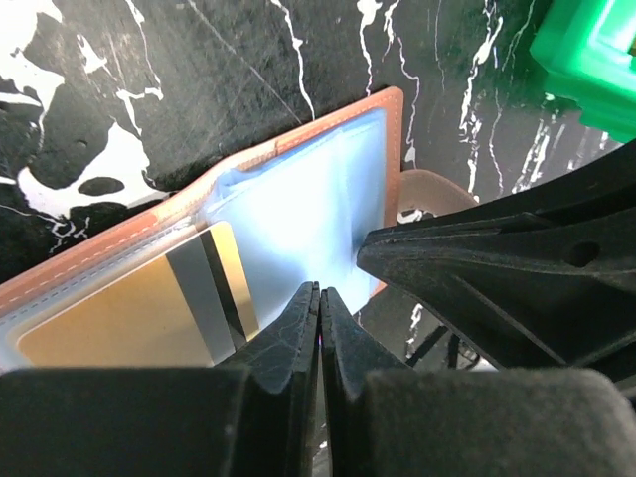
Pixel (467, 336) lies at roughly 16 cm from the camera.
Of pixel (339, 171) and pixel (607, 259), the one in front from the camera's view is pixel (607, 259).
The distance from the camera to pixel (38, 240) is 10 cm.
Between pixel (431, 357) and pixel (65, 69), the nearer to the camera turns out to be pixel (65, 69).
In camera coordinates, pixel (306, 182) has a depth of 14 cm.
